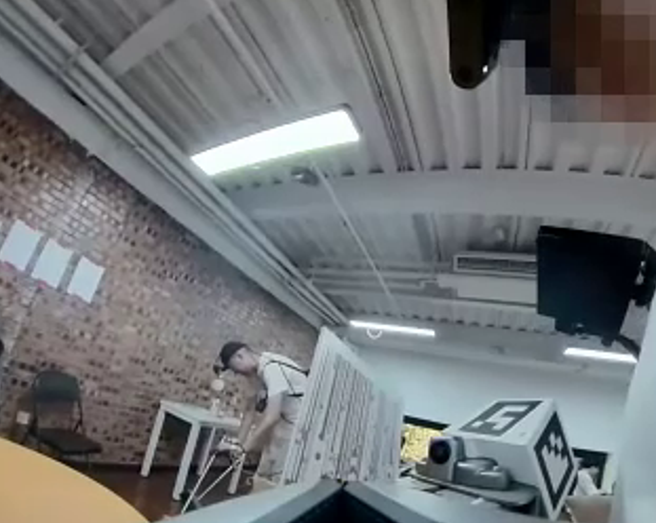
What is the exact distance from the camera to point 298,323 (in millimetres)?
5088

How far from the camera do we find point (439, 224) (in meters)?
3.14

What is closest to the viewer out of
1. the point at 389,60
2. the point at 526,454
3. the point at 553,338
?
the point at 526,454

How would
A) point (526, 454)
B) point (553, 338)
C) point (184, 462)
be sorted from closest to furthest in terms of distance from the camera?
point (526, 454) → point (184, 462) → point (553, 338)

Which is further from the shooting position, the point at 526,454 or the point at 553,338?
the point at 553,338

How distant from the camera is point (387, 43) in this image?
5.825ft

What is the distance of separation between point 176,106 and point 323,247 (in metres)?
2.32

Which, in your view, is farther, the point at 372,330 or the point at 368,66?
the point at 372,330

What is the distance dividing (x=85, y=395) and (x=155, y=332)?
0.87 m

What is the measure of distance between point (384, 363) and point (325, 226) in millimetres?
2532

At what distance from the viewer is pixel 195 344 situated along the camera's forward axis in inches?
127.46

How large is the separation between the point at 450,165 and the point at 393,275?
5.892ft

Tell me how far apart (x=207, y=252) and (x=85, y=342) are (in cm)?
161.3

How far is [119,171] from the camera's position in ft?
8.23

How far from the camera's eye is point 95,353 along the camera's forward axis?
7.392 ft

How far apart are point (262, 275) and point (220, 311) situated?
0.79 metres

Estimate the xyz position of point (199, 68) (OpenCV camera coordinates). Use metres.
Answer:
(-0.938, -1.458, 2.183)

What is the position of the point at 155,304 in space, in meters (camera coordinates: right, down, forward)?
(-1.664, 0.369, 2.833)

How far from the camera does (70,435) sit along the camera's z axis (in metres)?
1.69

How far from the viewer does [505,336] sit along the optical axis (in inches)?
170.80

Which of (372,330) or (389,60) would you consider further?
(372,330)

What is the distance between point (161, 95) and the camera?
247.9 centimetres

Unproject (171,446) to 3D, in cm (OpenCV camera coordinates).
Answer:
(-169.2, 189.4, 280.3)
